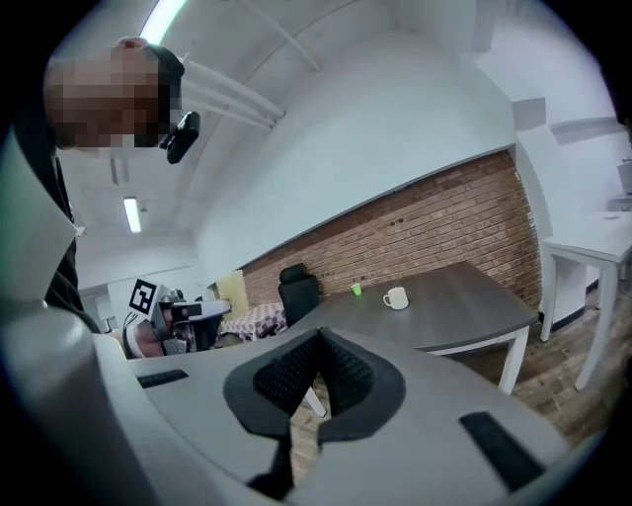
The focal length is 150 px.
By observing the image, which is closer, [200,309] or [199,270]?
[200,309]

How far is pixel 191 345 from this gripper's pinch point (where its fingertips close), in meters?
0.26

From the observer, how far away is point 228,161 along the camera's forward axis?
210.3 centimetres

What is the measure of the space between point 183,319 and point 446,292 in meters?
1.00

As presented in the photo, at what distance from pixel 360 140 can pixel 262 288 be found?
2.21 m

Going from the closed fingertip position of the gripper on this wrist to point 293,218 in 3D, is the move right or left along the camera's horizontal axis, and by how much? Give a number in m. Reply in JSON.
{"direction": "left", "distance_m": 0.232}

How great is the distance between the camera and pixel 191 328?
20.2 centimetres

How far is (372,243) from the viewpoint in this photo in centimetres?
124.7

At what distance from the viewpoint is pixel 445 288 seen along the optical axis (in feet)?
2.19

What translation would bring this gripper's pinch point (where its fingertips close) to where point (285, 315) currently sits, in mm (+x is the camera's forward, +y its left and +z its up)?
(1504, 347, -620)

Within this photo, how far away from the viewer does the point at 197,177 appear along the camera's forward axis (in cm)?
213.2

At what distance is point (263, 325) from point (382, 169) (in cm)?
176.4

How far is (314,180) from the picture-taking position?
4.287 ft

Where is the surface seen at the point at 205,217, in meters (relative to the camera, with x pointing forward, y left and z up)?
(2.824, 2.467, 0.852)

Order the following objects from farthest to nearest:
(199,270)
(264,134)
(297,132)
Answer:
(199,270)
(264,134)
(297,132)

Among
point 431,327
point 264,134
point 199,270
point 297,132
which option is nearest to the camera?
point 431,327

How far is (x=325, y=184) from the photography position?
4.119 feet

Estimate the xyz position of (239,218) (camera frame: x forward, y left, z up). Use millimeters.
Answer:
(2043, 1153, 555)

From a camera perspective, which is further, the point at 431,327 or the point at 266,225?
the point at 266,225

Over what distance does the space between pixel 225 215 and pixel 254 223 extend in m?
0.88

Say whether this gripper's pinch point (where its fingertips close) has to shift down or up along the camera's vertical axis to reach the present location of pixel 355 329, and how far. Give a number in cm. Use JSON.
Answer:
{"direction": "down", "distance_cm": 30.3}

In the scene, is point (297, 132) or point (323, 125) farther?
point (297, 132)

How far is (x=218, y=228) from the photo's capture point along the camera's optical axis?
247.5 centimetres

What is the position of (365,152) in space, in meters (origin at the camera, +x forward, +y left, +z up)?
(1.027, -0.389, 0.829)

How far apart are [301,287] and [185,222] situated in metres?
3.88

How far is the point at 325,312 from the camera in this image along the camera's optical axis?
3.449 ft

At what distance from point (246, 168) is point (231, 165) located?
0.52 meters
